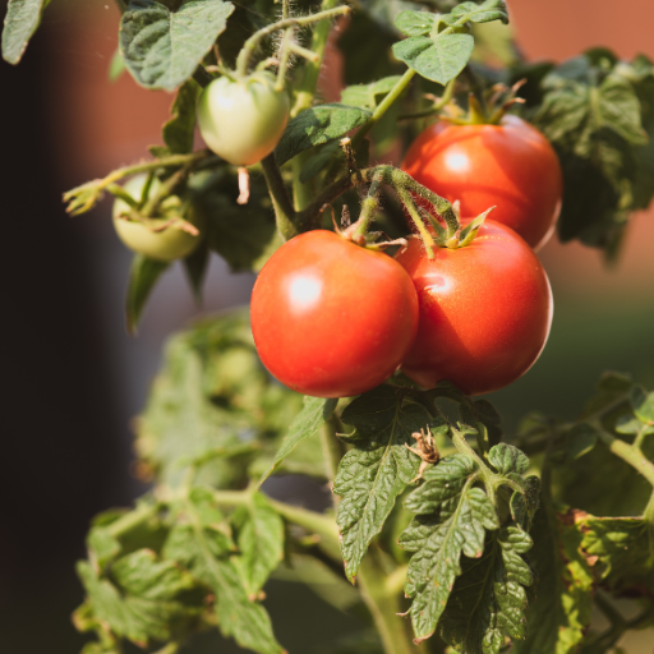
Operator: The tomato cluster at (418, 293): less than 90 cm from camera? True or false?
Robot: True.
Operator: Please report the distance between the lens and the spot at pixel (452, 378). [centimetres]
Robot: 37.9 cm.
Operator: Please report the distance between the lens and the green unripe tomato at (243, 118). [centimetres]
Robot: 33.7 cm.
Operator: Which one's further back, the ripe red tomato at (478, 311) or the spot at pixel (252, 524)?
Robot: The spot at pixel (252, 524).
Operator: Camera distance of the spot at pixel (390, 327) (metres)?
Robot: 0.345 m.
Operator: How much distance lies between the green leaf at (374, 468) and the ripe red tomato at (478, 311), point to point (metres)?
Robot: 0.065 m.
